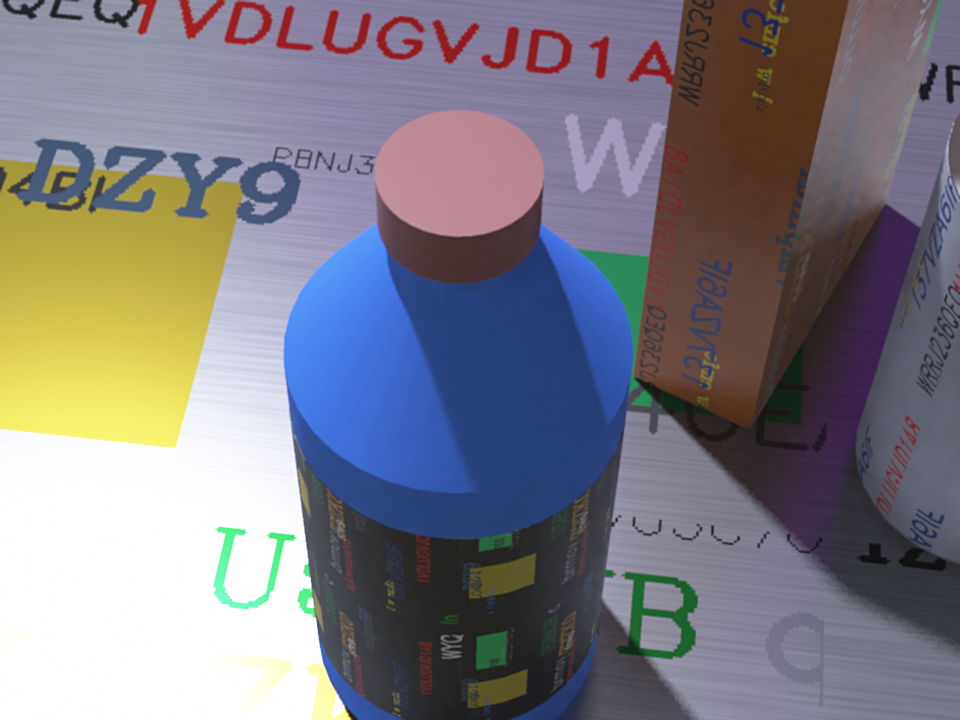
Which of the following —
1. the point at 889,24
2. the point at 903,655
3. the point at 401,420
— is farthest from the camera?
the point at 903,655

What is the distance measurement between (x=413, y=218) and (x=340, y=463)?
58mm

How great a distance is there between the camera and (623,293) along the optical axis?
527mm

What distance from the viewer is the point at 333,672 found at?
1.455 feet

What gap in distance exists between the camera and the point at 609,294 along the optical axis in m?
0.370

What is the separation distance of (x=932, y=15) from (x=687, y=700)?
0.609 ft

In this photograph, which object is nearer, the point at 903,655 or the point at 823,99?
the point at 823,99

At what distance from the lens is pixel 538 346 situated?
343 millimetres

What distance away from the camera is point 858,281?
53.0 cm

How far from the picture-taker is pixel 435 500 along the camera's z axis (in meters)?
0.351

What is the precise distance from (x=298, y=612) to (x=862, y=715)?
14.1cm

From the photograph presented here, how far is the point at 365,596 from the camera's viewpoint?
0.392m

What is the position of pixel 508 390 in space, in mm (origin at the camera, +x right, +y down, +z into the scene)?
(5, 6, 343)

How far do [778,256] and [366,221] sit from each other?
0.145 metres

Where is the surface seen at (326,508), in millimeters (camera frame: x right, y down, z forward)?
(-31, 30, 376)

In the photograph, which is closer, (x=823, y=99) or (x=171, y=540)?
(x=823, y=99)

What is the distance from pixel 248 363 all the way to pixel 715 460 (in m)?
0.130

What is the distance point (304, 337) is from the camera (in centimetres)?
36.0

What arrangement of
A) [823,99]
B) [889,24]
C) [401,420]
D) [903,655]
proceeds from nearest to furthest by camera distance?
[401,420] < [823,99] < [889,24] < [903,655]

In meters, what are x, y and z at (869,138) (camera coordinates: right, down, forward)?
(0.099, -0.056, 0.470)

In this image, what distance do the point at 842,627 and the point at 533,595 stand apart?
0.112 metres

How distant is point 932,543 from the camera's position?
469 mm
